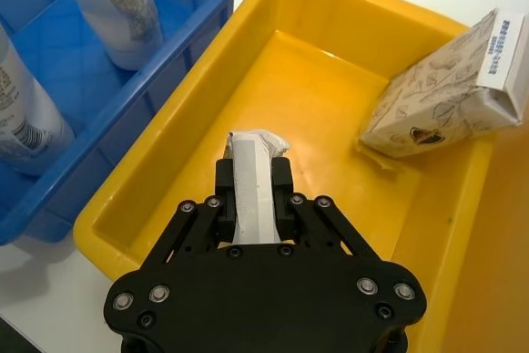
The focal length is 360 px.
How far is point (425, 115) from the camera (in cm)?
21.3
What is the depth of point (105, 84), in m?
0.301
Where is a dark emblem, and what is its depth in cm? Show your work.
Pixel: (425, 137)
Edge pixels: (411, 136), (442, 136)
Span in the image = 442 - 411 = 31 px
Actual span ~ 1.8 cm
Depth = focal length * actual span / span in the image = 360 * 1.8 / 31 = 20.9 cm
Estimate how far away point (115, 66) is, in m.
0.308
